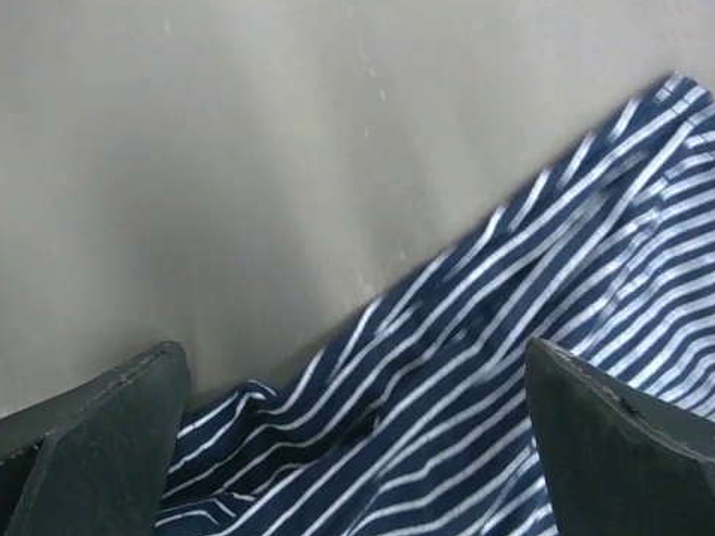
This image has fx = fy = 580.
<question>Where along the depth axis is the surface at (714, 386), counting from the camera?</question>
<answer>19.9 centimetres</answer>
<question>Where along the depth axis is the surface at (703, 45), counting from the camera?</question>
<answer>21.0 centimetres</answer>
<question>Where along the depth axis is the surface at (170, 310), counting from the camera?</question>
<answer>15.3 centimetres</answer>
<question>Where along the depth axis is the surface at (157, 381), counting from the camera?</question>
<answer>12.8 centimetres</answer>
<question>Where along the depth axis is the surface at (93, 375), counting from the camera?</question>
<answer>14.7 centimetres</answer>
<question>Where along the depth axis is the surface at (654, 329), counting from the camera?</question>
<answer>19.3 centimetres</answer>
<question>How far off is the surface at (458, 93) from whoever took this picture?</question>
<answer>18.0 centimetres</answer>
<question>Distance from the surface at (458, 93) to the surface at (654, 329)?</question>
<answer>10.1 centimetres</answer>
